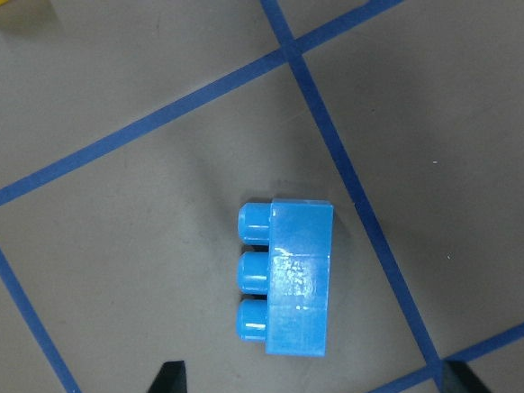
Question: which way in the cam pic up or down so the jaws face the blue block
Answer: Up.

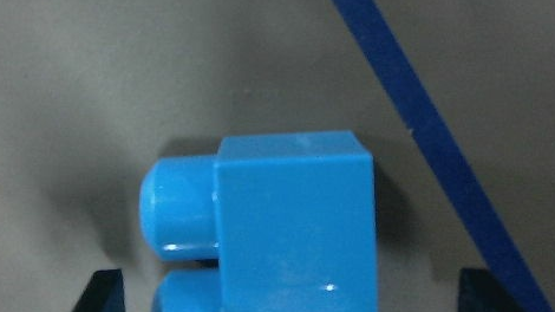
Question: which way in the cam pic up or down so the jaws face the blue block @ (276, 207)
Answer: Up.

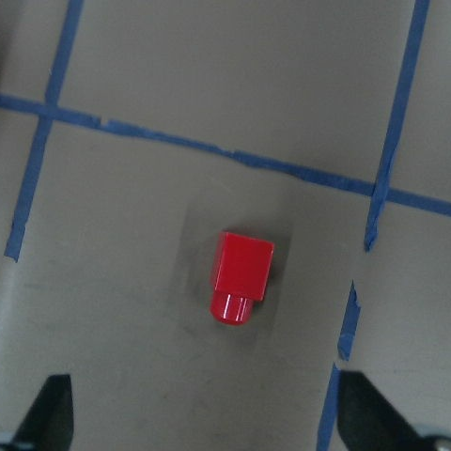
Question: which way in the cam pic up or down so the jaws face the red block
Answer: Up.

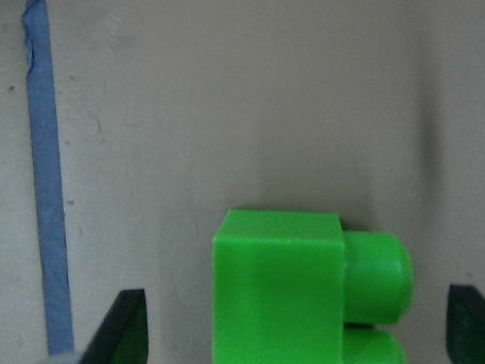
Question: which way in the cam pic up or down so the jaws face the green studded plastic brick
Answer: Up.

